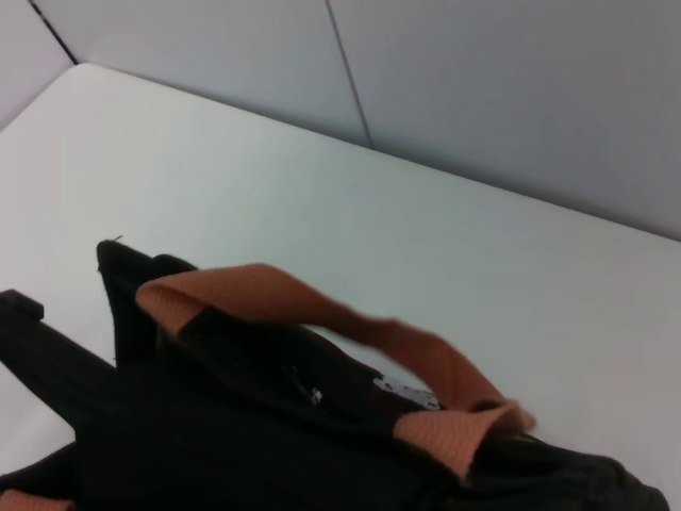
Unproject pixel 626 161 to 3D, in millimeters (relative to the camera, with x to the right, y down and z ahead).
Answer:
(176, -60, 410)

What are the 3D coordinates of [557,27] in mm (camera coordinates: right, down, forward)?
(114, -125, 354)

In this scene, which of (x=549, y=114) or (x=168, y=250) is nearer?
(x=549, y=114)

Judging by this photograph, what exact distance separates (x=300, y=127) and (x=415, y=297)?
22.6cm

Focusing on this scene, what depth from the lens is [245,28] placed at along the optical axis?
51.4 centimetres

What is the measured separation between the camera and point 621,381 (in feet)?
1.260

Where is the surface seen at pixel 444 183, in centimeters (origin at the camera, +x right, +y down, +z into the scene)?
(7.5, -5.7, 50.2)

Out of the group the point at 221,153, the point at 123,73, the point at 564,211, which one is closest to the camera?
the point at 564,211

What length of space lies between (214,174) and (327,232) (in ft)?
0.446

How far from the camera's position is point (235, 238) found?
20.71 inches

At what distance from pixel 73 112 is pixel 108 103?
0.130 ft

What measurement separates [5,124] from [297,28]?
1.354 ft

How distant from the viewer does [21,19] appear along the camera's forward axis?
688 millimetres

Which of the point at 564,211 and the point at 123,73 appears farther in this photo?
the point at 123,73

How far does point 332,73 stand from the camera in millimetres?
505

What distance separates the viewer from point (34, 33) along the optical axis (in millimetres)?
705

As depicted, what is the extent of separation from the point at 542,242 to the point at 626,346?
0.302 feet

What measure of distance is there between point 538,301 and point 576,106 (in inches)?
4.94

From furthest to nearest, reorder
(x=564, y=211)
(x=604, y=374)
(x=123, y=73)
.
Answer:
1. (x=123, y=73)
2. (x=564, y=211)
3. (x=604, y=374)

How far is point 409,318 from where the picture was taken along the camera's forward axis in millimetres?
445

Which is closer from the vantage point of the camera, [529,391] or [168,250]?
[529,391]

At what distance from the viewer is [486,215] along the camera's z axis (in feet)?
1.558

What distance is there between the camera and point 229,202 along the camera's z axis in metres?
0.551
